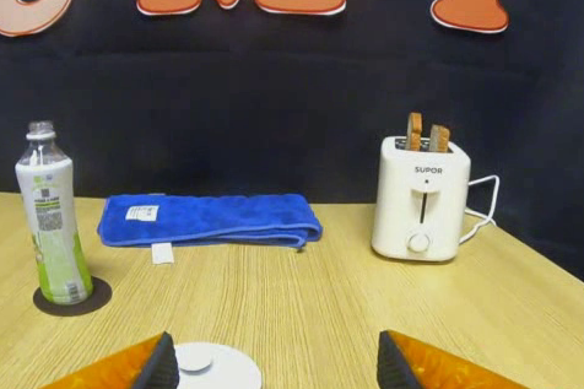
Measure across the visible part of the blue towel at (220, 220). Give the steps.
Real size ≈ 33.8 cm
Opposite edges: (101, 220), (317, 220)
Size in the image = 317 − 101 = 216 px
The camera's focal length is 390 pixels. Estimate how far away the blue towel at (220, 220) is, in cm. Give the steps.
Depth = focal length × real size ÷ size in the image = 390 × 33.8 ÷ 216 = 61.0 cm
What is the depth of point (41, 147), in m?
0.304
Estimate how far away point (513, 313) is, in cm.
33.9
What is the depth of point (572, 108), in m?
0.630
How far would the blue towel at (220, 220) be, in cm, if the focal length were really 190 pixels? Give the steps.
Depth = focal length × real size ÷ size in the image = 190 × 33.8 ÷ 216 = 29.7 cm
